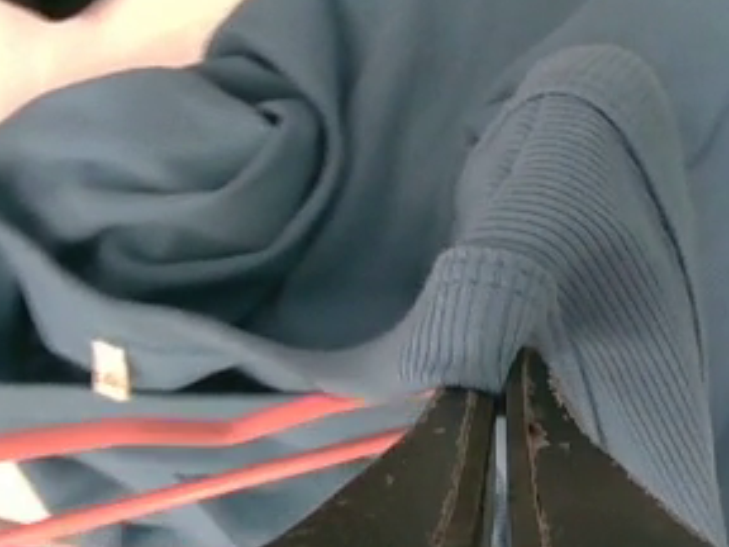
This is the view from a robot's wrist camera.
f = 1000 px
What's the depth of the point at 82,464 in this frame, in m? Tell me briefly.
From the lens, the point at 82,464 is about 0.328 meters away.
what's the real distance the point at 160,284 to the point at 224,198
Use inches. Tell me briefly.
Measured point to point, the point at 160,284 and the point at 224,198 are 1.3 inches apart.
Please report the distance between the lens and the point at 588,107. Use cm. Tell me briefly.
Measured from the camera, the point at 588,107 is 15.8 centimeters away.
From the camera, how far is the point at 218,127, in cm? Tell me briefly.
The estimated depth of the point at 218,127 from the camera is 26.4 centimeters.
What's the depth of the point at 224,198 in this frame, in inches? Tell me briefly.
The z-distance from the camera to the point at 224,198 is 10.3 inches.
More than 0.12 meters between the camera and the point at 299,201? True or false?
true
